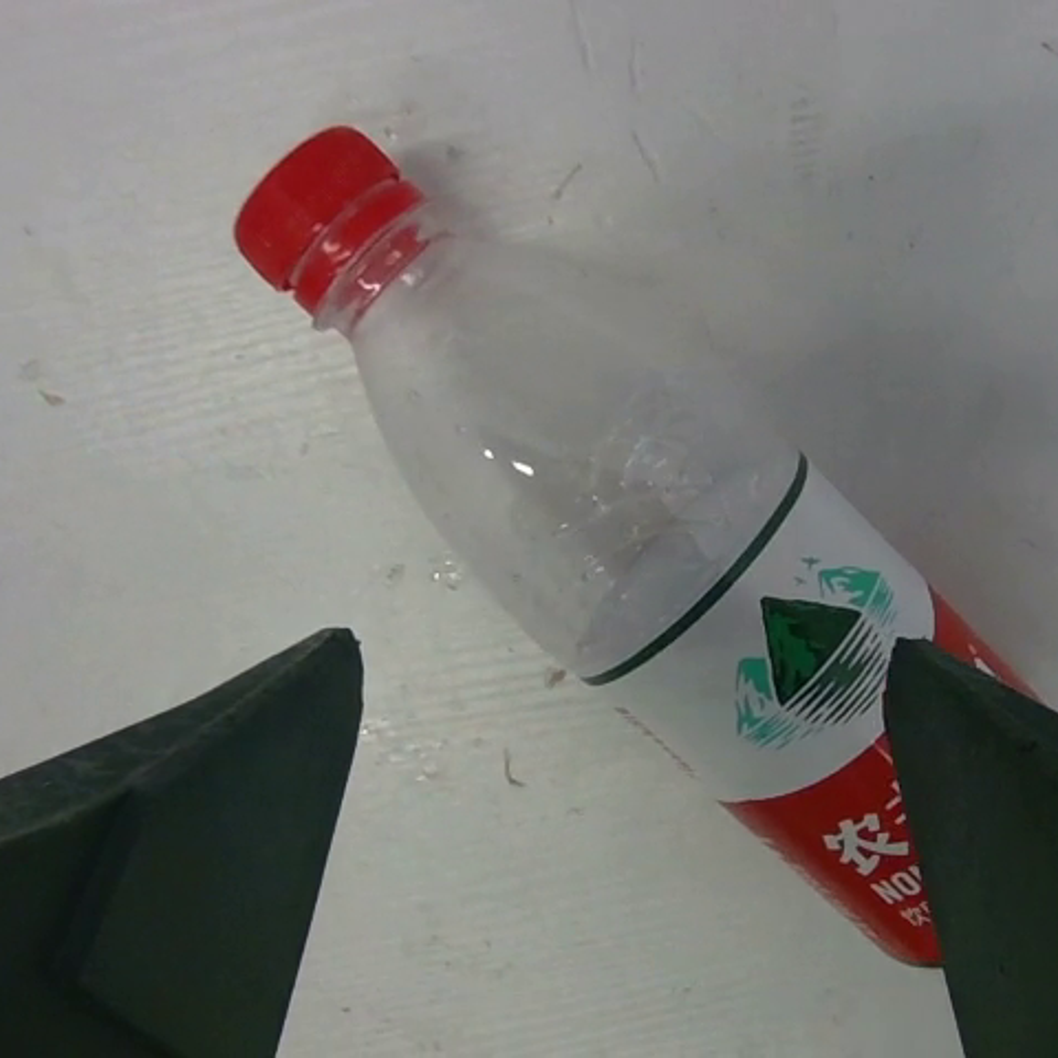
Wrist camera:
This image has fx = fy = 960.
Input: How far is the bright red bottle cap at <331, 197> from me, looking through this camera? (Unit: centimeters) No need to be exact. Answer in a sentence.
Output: The distance from the camera to the bright red bottle cap at <331, 197> is 16 cm.
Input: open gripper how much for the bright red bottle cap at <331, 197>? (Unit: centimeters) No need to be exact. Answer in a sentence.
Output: The span of the bright red bottle cap at <331, 197> from edge to edge is 2 cm.
